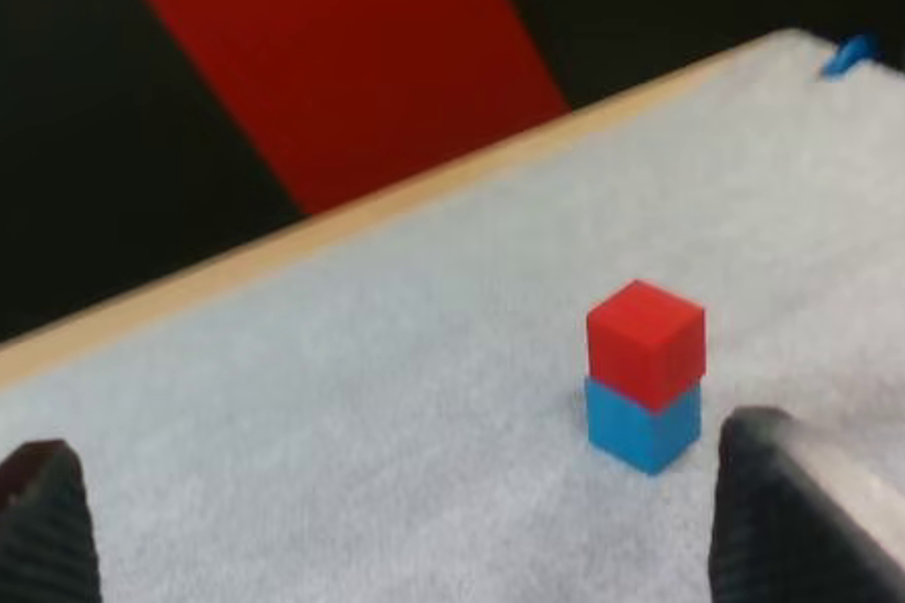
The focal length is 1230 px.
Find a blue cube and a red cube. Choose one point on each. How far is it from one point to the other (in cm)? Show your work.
Blue cube: at (644, 423), depth ~ 55.5 cm
Red cube: at (648, 342), depth ~ 53.0 cm
Difference across the image ~ 4.0 cm
Depth difference = 55.5 - 53.0 = 2.5 cm
Distance = sqrt(difference across the image**2 + depth difference**2) = sqrt(4.0**2 + 2.5**2) = 4.7 cm
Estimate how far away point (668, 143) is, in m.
0.835
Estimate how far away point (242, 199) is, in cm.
111.9
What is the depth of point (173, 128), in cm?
106.2
